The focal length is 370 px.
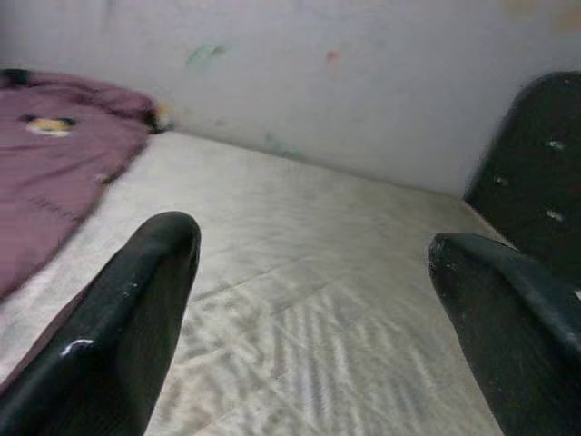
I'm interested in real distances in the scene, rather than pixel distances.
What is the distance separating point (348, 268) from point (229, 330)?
13.36 inches

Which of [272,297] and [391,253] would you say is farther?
[391,253]

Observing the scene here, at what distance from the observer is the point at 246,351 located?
557mm

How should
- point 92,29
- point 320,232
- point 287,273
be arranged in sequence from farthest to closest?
point 92,29, point 320,232, point 287,273

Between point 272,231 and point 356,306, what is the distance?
0.271m

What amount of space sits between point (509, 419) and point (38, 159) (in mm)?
984

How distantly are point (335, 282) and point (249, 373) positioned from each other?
0.995ft

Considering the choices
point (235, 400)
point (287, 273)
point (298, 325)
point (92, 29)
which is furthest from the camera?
point (92, 29)

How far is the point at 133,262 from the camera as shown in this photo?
0.235 feet

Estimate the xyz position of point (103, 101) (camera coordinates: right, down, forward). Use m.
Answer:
(-0.581, -0.359, 1.131)

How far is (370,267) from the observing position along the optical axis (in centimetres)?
85.7

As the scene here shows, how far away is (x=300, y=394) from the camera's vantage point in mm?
515

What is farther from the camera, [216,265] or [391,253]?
[391,253]

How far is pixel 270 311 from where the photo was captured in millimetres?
643

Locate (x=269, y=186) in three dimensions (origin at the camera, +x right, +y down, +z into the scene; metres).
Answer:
(-0.065, -0.091, 1.087)

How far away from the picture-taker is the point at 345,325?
0.663m

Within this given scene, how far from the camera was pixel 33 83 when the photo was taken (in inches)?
44.13

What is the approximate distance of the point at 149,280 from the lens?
0.069m

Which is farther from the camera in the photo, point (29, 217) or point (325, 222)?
point (325, 222)

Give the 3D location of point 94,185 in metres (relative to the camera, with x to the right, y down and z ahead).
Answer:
(-0.430, -0.069, 0.804)

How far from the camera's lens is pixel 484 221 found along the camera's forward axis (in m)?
1.330

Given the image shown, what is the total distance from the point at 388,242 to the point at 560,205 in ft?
1.782

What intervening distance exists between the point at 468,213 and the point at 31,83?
152.3 centimetres
